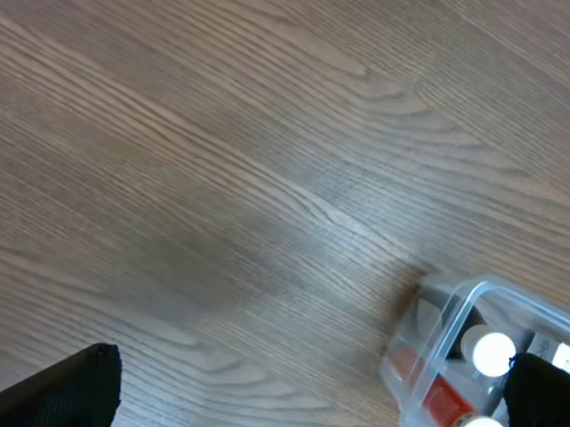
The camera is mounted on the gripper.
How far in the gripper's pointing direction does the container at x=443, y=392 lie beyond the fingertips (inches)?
The axial distance from the jaws to the container at x=443, y=392 is 5.1in.

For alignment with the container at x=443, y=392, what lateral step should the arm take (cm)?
Lining my fingers up with the container at x=443, y=392 takes a sideways move of 9.3cm right.

